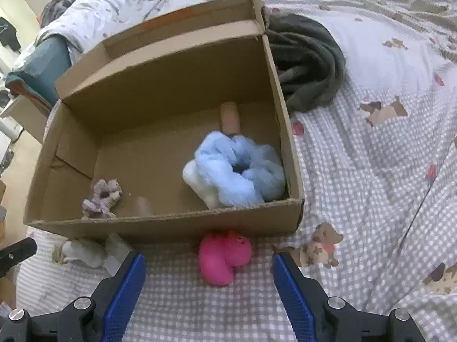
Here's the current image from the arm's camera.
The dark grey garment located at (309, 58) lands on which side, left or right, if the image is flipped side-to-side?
left
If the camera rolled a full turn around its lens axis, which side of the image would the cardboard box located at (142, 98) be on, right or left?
left
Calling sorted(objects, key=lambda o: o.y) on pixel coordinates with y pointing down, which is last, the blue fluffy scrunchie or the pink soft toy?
the pink soft toy
